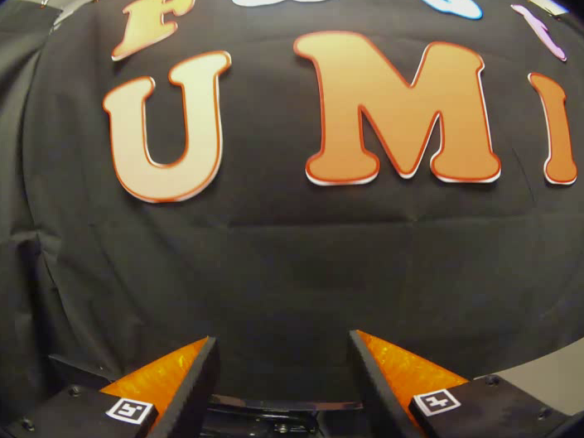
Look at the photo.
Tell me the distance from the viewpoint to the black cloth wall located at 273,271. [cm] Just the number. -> 51.1
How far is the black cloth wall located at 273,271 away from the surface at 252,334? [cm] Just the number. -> 20.4
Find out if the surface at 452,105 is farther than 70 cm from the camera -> No.
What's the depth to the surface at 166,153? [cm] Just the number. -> 48.8
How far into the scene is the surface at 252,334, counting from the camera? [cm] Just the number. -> 56.4
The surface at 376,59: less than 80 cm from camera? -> Yes.
